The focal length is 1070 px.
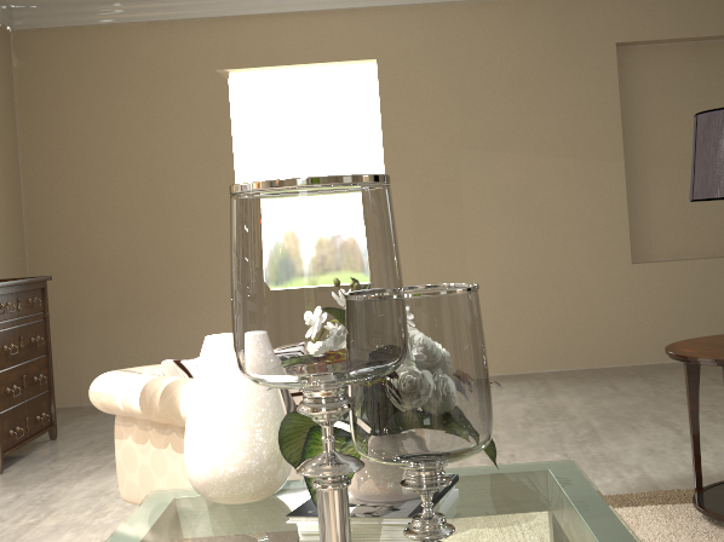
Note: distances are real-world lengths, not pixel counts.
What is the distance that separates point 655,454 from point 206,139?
346cm

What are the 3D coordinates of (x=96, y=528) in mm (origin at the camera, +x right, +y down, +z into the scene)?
(-877, 849, 3622)

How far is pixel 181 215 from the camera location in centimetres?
644

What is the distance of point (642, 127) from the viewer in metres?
6.50

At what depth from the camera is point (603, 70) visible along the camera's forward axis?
635 cm

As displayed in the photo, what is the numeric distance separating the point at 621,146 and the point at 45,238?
11.4ft

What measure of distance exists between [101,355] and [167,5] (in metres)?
2.12

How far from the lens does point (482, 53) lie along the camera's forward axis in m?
6.36

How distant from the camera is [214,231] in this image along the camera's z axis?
21.1 ft

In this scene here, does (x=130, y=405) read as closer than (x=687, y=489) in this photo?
Yes

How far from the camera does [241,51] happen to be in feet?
21.0

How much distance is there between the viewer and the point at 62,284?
6465 millimetres

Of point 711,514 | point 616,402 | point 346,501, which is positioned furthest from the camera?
point 616,402

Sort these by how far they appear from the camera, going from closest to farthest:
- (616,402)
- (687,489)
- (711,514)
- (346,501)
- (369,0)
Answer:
(346,501), (711,514), (687,489), (616,402), (369,0)

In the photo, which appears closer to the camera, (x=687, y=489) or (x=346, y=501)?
(x=346, y=501)

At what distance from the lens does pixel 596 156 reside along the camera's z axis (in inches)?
251

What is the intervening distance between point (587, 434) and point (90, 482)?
2036 mm

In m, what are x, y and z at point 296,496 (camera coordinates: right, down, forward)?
(-0.41, 1.40, 6.74)

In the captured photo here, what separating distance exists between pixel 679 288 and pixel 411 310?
5.07m

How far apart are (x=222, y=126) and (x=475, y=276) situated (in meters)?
1.76

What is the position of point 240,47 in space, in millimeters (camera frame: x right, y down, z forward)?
(-726, -1335, 6388)

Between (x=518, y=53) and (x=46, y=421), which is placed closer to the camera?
(x=46, y=421)

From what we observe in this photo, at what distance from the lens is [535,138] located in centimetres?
637
